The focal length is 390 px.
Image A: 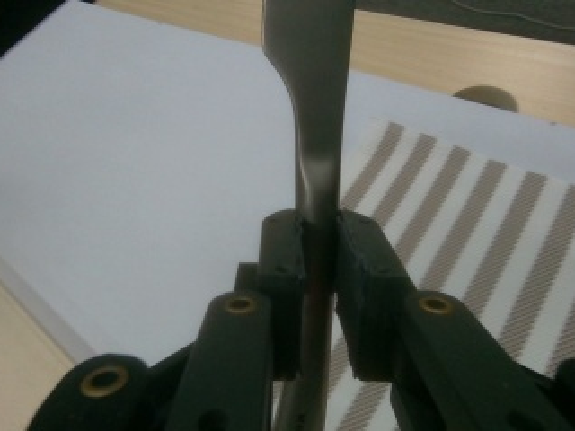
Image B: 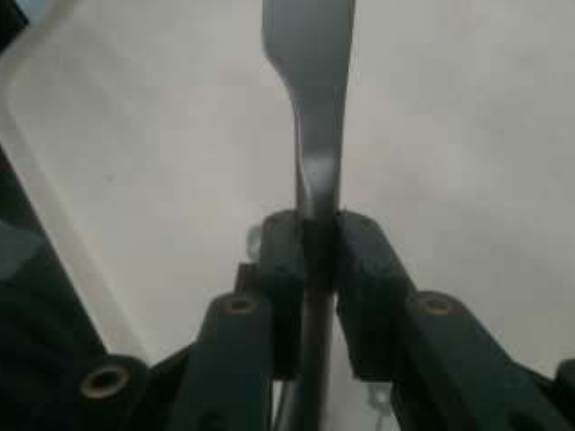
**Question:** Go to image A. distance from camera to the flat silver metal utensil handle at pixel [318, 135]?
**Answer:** approx. 7.9 cm

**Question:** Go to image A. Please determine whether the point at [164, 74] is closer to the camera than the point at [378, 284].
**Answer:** no

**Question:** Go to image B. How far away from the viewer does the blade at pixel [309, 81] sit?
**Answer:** approx. 7.6 cm

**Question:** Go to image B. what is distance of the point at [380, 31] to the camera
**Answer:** approx. 18.8 cm

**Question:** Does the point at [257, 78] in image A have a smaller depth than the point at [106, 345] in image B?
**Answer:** no

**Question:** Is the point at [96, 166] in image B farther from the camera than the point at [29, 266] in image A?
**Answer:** no

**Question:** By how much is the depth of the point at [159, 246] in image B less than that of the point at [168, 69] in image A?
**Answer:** 17.1 cm

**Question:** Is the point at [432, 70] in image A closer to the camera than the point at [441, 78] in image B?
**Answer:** no

